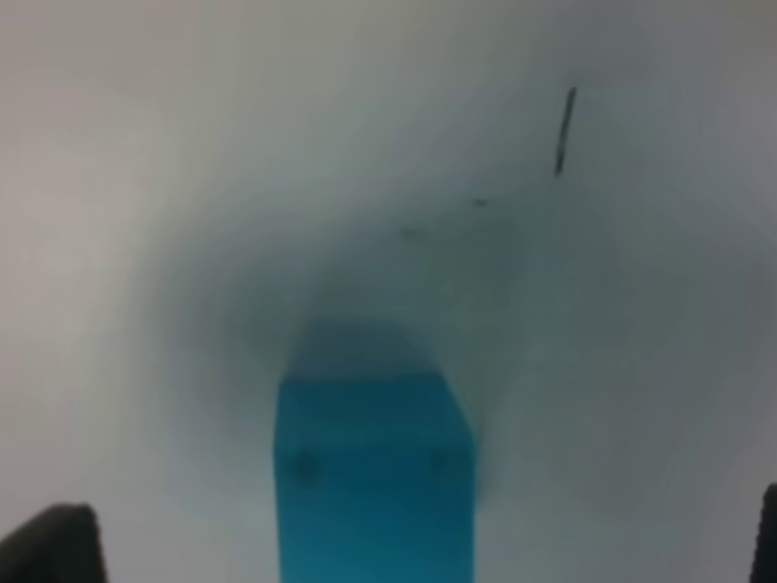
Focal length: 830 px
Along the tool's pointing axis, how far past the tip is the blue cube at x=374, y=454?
For the fingertips to be even with the blue cube at x=374, y=454, the arm must advance 1.4 inches.

